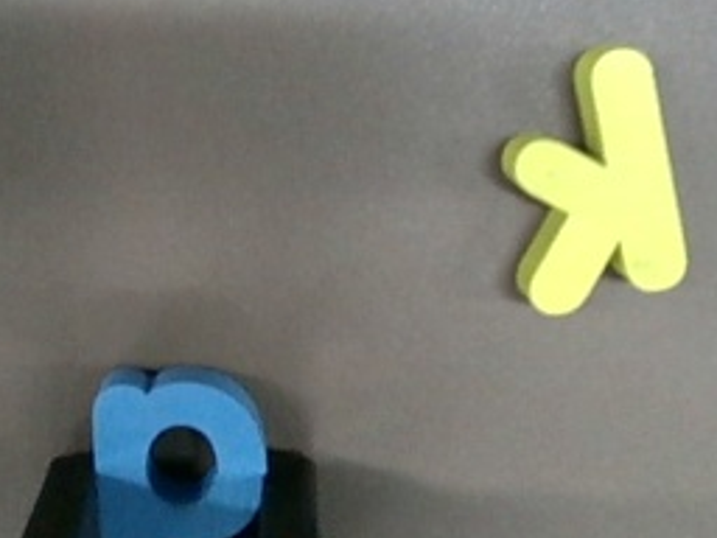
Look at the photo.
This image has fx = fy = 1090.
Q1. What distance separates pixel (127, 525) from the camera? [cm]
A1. Depth: 14.7 cm.

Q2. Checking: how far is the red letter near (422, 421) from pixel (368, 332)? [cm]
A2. I don't see a red letter.

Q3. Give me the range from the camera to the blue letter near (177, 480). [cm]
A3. The camera is 15.6 cm from the blue letter near (177, 480).

